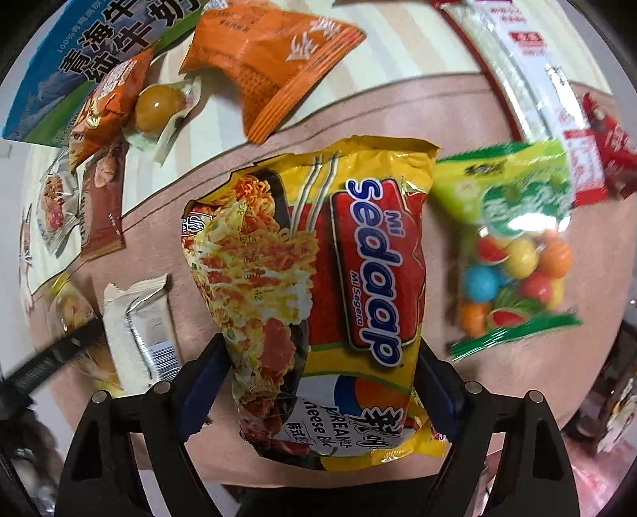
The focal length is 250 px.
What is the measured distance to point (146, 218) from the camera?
5.31 inches

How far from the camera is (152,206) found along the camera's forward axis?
0.13 meters

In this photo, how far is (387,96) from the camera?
0.339 feet

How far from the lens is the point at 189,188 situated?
0.418ft
